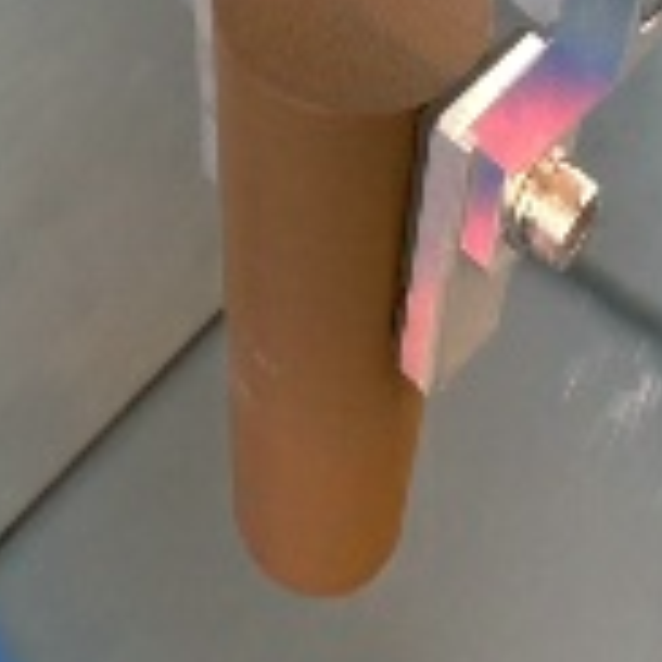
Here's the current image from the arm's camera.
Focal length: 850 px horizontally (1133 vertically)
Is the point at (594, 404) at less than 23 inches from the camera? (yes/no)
Yes.
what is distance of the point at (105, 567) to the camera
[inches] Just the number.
14
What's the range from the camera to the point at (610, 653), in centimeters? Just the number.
34
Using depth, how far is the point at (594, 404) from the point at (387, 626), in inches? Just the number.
5
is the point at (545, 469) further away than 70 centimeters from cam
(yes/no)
No.
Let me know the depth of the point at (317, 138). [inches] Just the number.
5
